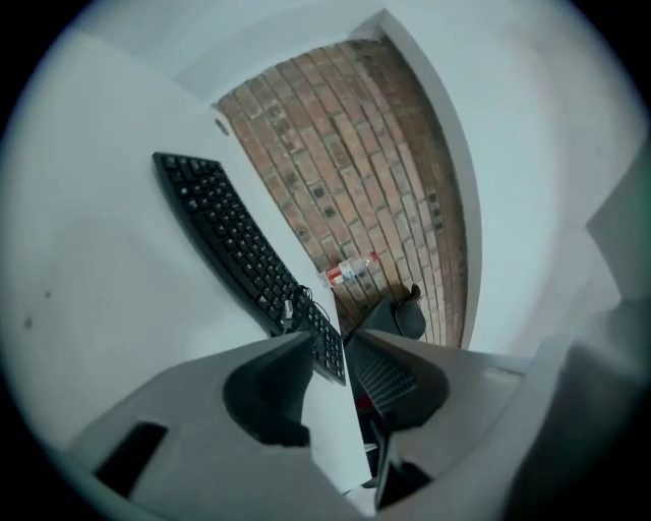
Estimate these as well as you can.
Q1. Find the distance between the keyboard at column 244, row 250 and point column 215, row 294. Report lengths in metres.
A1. 0.079 m.

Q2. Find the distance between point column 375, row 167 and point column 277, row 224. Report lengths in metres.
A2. 0.446 m.

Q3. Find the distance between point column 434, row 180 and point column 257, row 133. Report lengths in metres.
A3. 0.781 m.

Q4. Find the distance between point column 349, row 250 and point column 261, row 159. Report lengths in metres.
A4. 0.522 m.

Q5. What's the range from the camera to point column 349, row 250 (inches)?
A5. 26.7 in.

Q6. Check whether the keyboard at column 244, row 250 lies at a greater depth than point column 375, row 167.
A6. Nope.

